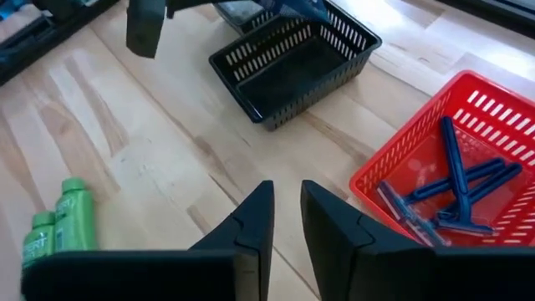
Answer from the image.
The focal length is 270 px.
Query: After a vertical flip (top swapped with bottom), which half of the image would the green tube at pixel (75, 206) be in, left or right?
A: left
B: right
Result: A: left
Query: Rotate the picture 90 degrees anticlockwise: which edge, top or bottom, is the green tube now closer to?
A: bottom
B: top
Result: A: bottom
